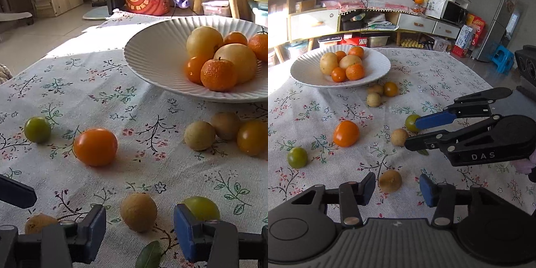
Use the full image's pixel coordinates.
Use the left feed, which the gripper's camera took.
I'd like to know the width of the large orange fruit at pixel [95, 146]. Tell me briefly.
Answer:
roughly 37mm
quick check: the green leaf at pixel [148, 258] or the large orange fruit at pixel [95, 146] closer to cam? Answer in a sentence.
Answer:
The nearer one is the green leaf.
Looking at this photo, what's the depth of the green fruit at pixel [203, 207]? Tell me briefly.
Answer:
Approximately 165mm.
